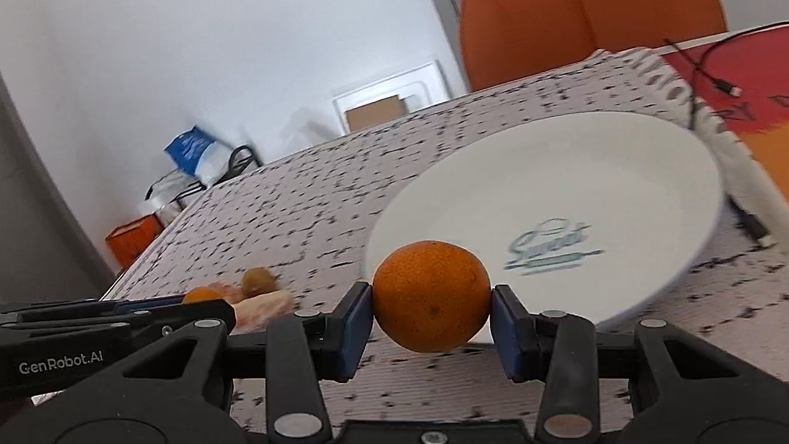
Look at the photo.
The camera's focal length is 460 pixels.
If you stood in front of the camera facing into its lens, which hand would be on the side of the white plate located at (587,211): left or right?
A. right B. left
B. left

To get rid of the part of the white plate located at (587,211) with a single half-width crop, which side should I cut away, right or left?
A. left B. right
B. right

